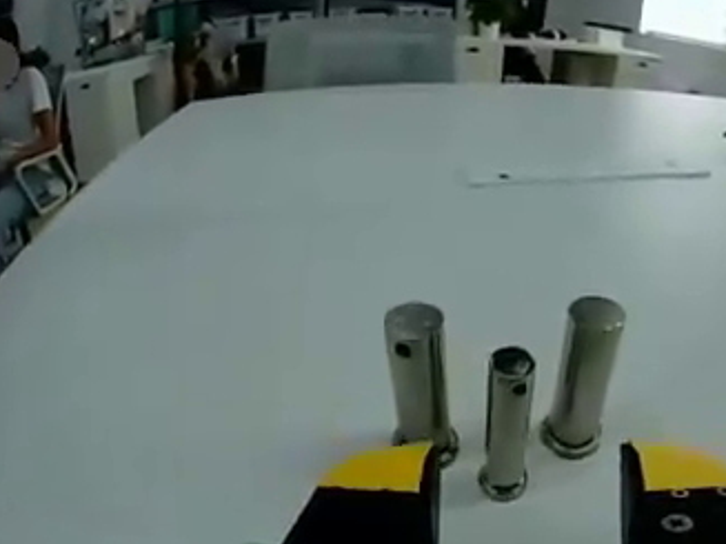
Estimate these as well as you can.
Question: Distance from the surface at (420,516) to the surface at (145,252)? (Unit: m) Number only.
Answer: 0.32

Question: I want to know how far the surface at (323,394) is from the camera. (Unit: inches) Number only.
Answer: 8

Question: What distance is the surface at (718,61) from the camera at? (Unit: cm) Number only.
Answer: 238

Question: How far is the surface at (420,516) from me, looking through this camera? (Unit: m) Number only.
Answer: 0.08

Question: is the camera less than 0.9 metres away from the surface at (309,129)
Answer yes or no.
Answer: Yes.

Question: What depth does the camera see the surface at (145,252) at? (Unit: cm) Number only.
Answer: 34

